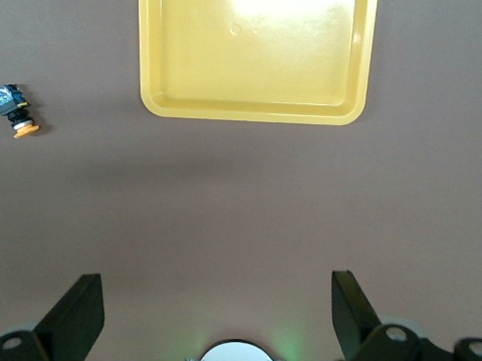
For a straight-on approach to the yellow tray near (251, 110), shift the end effector 2.7 centimetres to the right and 5.1 centimetres up.
Ignoring sideways offset, the yellow tray is ahead of the fingertips along the gripper's pointing direction by 42.6 centimetres.
